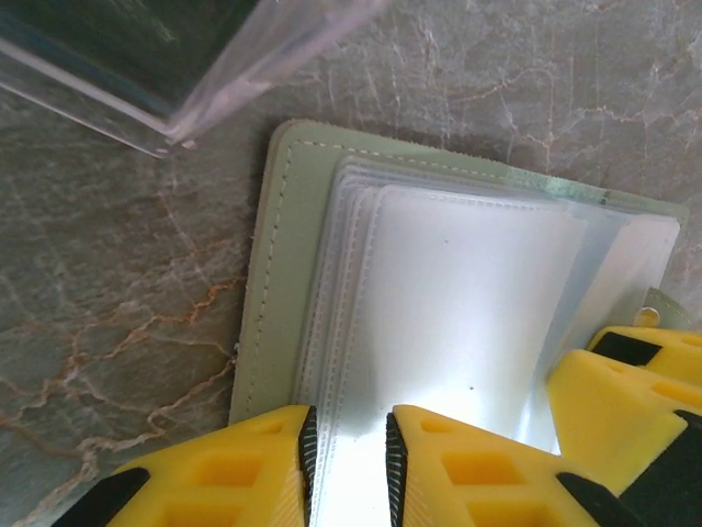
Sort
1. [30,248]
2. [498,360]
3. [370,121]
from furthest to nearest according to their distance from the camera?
[498,360]
[370,121]
[30,248]

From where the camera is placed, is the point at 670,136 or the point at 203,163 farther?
the point at 670,136

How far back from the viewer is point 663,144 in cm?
13.7

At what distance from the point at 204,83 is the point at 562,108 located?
0.088m

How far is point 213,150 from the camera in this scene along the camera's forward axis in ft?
0.235

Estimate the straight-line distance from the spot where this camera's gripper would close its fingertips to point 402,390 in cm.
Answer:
1.6

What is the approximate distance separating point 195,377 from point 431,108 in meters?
0.073

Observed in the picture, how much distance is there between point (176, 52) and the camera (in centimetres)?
6.4

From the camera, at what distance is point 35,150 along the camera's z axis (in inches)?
2.36

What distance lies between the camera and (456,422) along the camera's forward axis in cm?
8.0

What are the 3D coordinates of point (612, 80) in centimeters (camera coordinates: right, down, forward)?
(7.1, -4.9, 11.4)

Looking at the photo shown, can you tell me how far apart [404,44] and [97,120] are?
5.5cm

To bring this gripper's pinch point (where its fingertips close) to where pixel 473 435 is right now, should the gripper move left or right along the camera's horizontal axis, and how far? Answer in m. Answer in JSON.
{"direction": "right", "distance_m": 0.021}

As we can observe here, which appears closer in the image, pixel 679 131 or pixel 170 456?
pixel 170 456

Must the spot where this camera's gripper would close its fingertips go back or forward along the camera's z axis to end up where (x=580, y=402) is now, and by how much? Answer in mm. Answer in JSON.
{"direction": "forward", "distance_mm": 21}

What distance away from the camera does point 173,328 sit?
79mm

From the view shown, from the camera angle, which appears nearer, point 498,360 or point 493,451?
point 493,451

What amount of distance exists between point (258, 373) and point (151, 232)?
0.035 meters

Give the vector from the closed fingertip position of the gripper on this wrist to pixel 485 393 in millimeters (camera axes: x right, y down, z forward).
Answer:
(38, 2, 28)

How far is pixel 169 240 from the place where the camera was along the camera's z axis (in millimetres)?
73

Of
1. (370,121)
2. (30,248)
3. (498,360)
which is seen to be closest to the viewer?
(30,248)

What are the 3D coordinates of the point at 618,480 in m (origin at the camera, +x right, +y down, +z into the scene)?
(0.062, 0.049, 0.097)

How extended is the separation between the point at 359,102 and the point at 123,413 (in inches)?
2.88

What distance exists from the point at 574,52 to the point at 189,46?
0.091 metres

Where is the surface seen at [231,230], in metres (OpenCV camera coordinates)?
(-0.021, -0.006, 0.078)

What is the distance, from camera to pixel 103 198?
0.217 ft

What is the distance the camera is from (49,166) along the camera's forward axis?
0.202 ft
